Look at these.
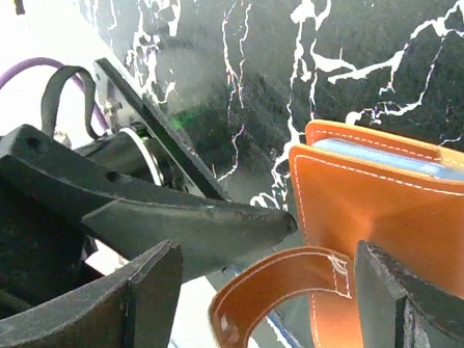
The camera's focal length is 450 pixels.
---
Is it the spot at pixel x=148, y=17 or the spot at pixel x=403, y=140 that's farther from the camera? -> The spot at pixel x=148, y=17 sits farther back.
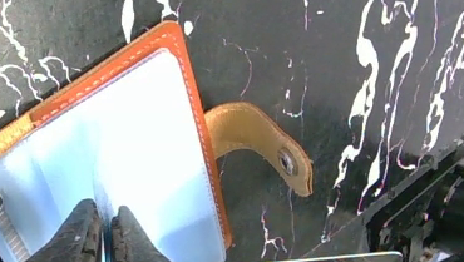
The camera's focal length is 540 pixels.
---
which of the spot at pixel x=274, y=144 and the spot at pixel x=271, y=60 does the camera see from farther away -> I'd go with the spot at pixel x=271, y=60.
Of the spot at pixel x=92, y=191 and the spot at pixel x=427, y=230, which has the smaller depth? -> Pretty sure it's the spot at pixel x=92, y=191.
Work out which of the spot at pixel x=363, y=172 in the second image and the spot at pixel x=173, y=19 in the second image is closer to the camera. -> The spot at pixel x=173, y=19 in the second image, by the look of it.
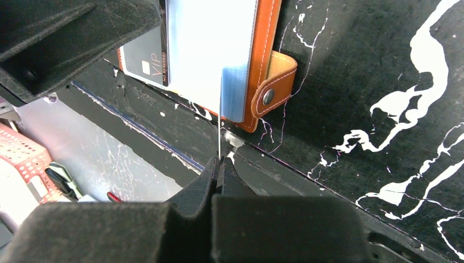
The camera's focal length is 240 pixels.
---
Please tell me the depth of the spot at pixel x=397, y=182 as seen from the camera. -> 14.7 cm, roughly.
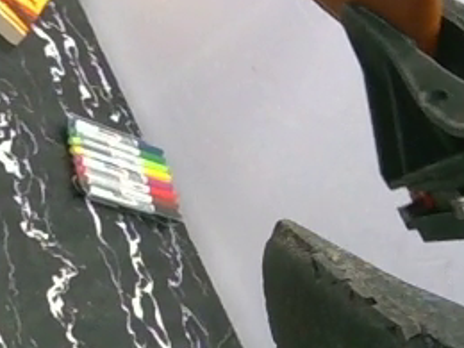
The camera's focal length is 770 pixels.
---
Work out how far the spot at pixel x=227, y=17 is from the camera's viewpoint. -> About 91.6 cm.
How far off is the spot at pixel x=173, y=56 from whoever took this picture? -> About 95.5 cm from the camera.
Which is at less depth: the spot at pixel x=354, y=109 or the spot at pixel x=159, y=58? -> The closer one is the spot at pixel x=354, y=109.
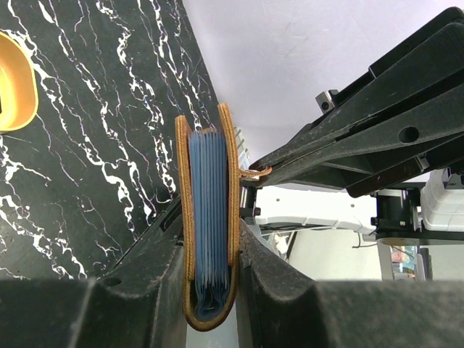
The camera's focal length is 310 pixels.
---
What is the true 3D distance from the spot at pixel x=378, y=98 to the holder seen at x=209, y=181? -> I'd say 11.3 cm.
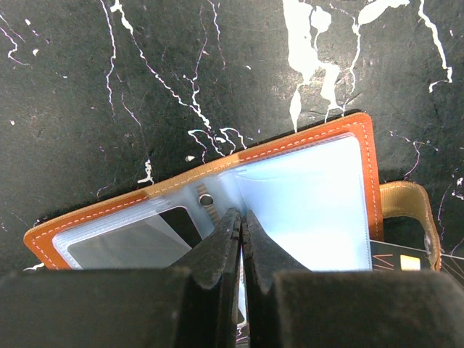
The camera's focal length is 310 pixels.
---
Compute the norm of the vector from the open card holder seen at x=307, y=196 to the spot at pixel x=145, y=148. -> approx 7.4 cm
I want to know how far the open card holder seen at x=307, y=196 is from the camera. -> It's roughly 14.3 cm from the lens.
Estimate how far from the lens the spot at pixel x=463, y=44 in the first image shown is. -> Maybe 11.8 cm.
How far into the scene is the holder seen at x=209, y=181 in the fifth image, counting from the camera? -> 10.6 cm from the camera.
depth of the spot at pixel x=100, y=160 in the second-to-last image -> The spot at pixel x=100, y=160 in the second-to-last image sits about 44.8 cm away.
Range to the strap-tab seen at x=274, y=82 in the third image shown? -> Approximately 12.4 cm.
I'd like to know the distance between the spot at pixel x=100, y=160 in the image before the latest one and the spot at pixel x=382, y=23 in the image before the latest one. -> Looks like 54.9 cm.
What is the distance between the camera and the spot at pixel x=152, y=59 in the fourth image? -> 97.3 cm, roughly.
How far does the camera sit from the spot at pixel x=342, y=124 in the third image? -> Close to 14.9 cm.
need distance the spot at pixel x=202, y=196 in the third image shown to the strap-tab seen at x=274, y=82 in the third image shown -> It's about 7.1 cm.
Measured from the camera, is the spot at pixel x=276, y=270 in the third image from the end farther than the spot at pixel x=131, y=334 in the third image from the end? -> nope
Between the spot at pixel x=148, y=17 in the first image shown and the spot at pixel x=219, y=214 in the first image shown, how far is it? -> Looks like 14.9 cm.
